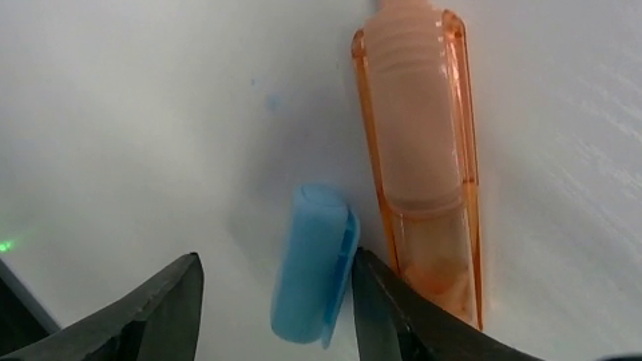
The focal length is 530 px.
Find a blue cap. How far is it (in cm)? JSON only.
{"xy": [312, 282], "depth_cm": 14.4}
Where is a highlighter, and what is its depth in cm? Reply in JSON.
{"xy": [409, 58], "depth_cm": 12.0}
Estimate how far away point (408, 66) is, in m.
0.121
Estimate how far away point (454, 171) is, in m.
0.124
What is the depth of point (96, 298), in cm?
19.9
